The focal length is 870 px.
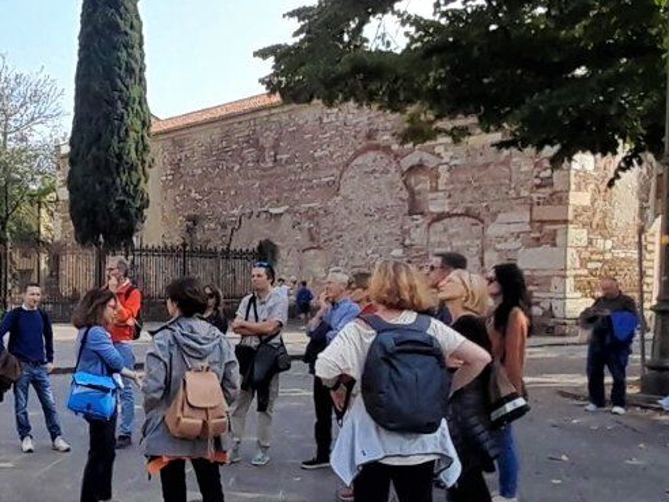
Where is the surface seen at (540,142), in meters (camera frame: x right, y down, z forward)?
(2.77, -1.43, 11.65)

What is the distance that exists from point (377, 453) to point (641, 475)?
4169mm

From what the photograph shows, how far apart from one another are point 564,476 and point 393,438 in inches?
146

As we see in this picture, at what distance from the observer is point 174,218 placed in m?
36.9

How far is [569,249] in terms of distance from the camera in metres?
22.8

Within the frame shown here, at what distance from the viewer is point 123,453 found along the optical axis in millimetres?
7552

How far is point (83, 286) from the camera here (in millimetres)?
29153

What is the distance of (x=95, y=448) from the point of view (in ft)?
17.7

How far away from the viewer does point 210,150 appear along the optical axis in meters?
35.0

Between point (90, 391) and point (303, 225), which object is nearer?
point (90, 391)

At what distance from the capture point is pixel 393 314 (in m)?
3.85

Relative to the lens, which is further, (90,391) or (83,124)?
(83,124)

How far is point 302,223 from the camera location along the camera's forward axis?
3027cm

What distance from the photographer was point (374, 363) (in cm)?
370

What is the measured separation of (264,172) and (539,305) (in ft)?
42.2

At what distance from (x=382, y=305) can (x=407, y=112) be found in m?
10.4

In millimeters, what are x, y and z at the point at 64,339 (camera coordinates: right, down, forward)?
(-6315, 2129, 20640)

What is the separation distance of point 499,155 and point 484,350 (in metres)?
20.2

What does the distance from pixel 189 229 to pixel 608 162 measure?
15.8m

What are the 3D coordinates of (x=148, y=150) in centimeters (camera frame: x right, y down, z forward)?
(-632, -337, 3059)
